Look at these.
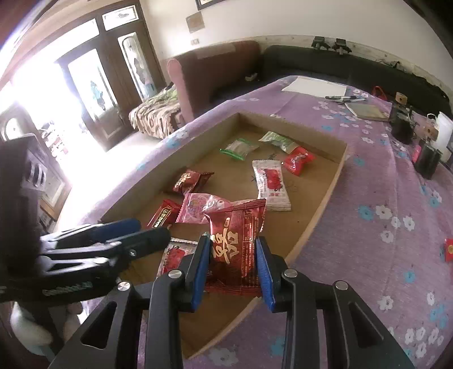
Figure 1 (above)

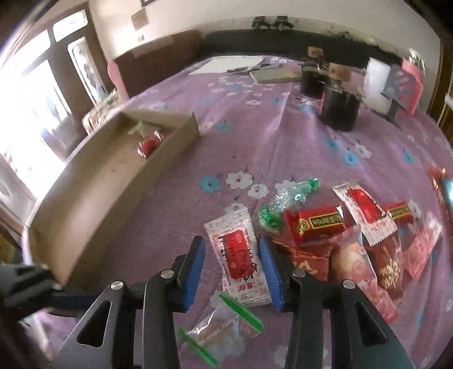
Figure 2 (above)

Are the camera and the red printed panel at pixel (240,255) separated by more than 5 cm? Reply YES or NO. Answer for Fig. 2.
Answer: YES
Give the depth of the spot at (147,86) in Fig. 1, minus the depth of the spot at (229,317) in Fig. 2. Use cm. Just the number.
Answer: 227.1
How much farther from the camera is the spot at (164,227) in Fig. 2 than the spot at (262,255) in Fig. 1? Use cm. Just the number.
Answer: 5.9
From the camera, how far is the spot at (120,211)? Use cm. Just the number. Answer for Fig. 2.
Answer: 14.8
